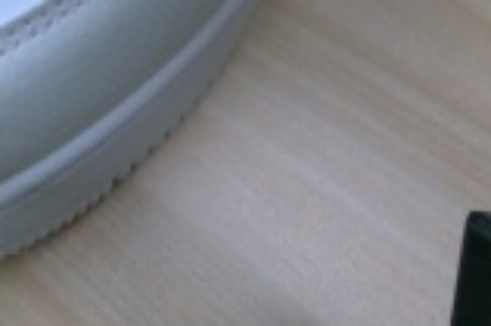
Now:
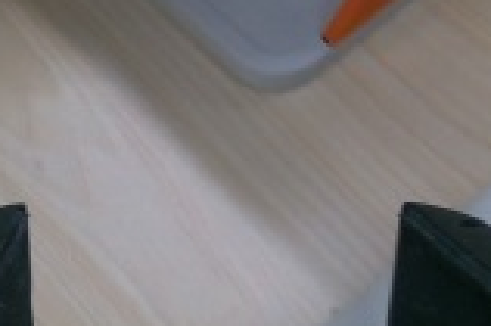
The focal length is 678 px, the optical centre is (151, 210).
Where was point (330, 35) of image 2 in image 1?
out of view
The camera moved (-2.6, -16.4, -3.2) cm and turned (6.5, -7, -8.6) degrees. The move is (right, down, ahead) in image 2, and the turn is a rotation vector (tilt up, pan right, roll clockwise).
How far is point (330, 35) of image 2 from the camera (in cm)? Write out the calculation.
Match in image 1: out of view, so can't triangulate
Depth ≈ 26.5 cm
